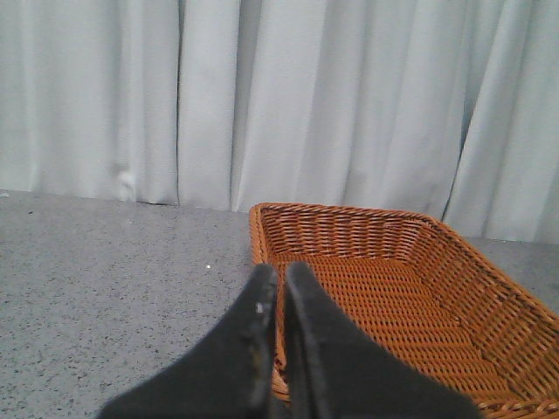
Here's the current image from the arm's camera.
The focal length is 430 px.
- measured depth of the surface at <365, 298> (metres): 0.44
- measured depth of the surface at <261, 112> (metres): 0.63
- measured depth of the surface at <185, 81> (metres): 0.61
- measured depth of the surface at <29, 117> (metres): 0.62
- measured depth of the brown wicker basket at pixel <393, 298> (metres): 0.45
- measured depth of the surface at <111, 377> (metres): 0.32
